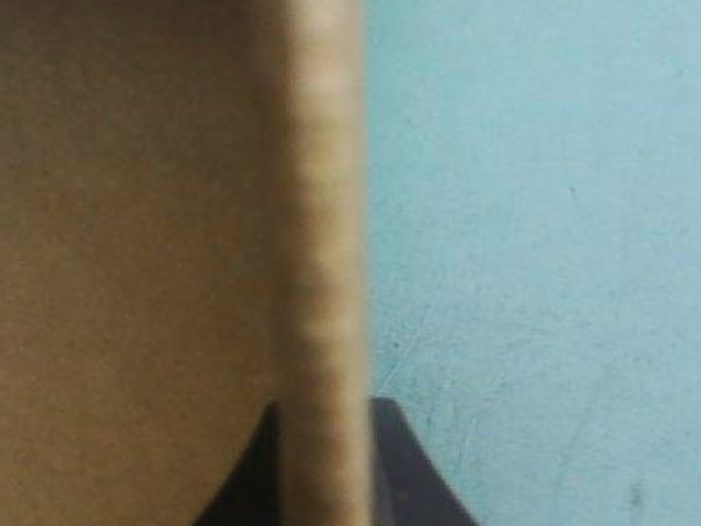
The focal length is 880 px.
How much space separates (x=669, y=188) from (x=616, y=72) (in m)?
0.07

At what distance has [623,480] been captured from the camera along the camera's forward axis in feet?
1.27

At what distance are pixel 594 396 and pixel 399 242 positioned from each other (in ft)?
0.38

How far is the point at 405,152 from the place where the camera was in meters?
0.46

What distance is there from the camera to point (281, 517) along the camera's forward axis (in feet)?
0.29

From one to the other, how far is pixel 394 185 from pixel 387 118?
1.60 inches

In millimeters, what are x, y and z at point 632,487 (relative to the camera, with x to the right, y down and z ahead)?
(119, 95, 384)

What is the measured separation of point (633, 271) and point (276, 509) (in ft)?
1.19

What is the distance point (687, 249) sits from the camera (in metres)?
0.42

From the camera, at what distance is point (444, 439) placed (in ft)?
1.31

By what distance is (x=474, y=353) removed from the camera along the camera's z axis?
0.41m

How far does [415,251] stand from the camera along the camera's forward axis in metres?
0.44

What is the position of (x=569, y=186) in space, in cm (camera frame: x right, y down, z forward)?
(10.9, -3.8, 44.4)

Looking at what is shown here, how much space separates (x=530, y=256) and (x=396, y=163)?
3.32 inches

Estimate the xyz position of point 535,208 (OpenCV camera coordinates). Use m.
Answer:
(0.092, -0.027, 0.441)

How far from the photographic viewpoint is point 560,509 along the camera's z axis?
0.38 meters

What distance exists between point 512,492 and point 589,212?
0.465 feet

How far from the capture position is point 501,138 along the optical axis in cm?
45.9
